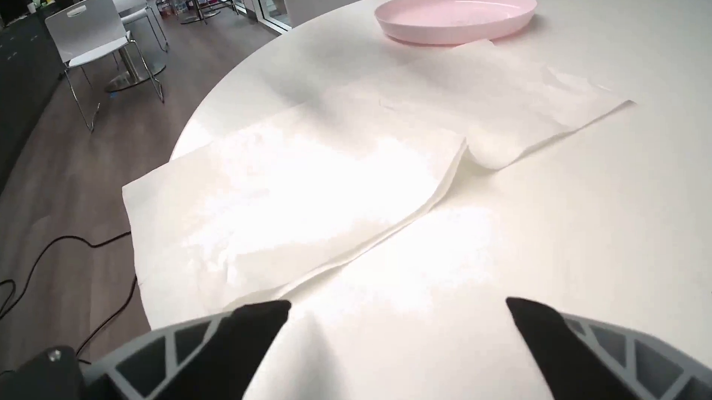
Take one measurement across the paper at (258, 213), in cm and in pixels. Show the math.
True size: about 19.5 cm
Edges: (135, 267), (449, 131)
Apparent size = sqrt((449 - 135)^2 + (267 - 131)^2) = 342 px
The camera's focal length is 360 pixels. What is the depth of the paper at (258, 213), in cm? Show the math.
Depth = focal length * true size / apparent size = 360 * 19.5 / 342 = 20.5 cm
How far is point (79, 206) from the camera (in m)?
1.622
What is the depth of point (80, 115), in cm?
261.7
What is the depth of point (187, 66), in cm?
304.6
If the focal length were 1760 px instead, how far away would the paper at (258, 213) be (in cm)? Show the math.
Depth = focal length * true size / apparent size = 1760 * 19.5 / 342 = 100.4 cm
